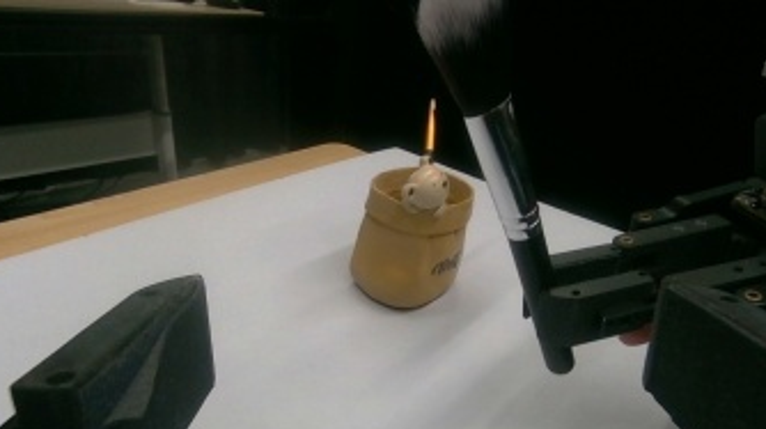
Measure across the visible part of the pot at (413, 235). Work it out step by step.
Real span ≈ 7.4 cm
Edge pixels: (360, 223), (461, 251)
Span in pixels = √((461 - 360)² + (251 - 223)²) = 105 px
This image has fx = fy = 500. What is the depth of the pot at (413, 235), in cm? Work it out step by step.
Distance from the camera = focal length × real span / span in pixels = 500 × 7.4 / 105 = 35.2 cm
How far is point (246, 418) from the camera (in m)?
0.257
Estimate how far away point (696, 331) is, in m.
0.083
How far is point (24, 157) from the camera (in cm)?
144.1
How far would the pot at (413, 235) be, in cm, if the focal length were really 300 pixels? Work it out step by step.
Distance from the camera = focal length × real span / span in pixels = 300 × 7.4 / 105 = 21.1 cm
